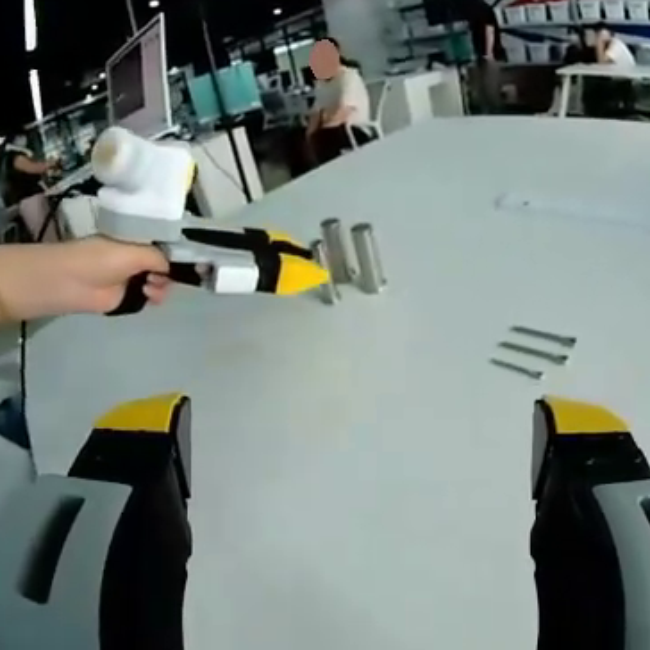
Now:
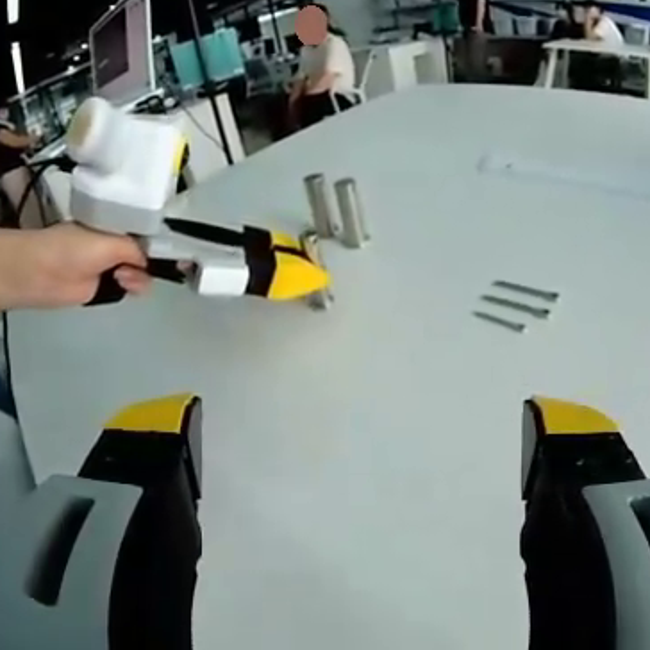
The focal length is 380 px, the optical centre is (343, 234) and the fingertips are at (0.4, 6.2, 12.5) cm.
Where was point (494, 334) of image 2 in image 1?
[512, 381]
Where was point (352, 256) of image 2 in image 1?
[369, 300]
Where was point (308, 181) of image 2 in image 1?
[325, 225]
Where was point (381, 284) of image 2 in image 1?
[398, 327]
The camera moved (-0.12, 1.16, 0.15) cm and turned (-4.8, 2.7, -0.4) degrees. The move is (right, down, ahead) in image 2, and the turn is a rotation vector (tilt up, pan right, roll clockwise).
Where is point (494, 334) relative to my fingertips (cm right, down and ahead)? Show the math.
Match in image 1: (512, 381)
Lens distortion: too large to triangulate
Estimated depth ≈ 23.3 cm
Right of the camera ≈ 10.1 cm
Down from the camera ≈ 6.7 cm
Offset = (right, down, depth) − fingertips = (10.1, 6.7, 23.3) − (0.4, 6.2, 12.5) = (9.7, 0.5, 10.8) cm
Would closing now pinch that exact spot? no
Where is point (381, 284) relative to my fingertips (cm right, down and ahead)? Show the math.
Match in image 1: (398, 327)
Lens distortion: too large to triangulate
Estimated depth ≈ 30.5 cm
Right of the camera = (x − centre x) × depth ÷ focal length = (381 − 343) × 30.5 ÷ 380 = 3.0 cm
Down from the camera = (y − centre y) × depth ÷ focal length = (284 − 234) × 30.5 ÷ 380 = 4.0 cm
Offset = (right, down, depth) − fingertips = (3.0, 4.0, 30.5) − (0.4, 6.2, 12.5) = (2.6, -2.2, 18.0) cm
Would closing now pinch that exact spot? no
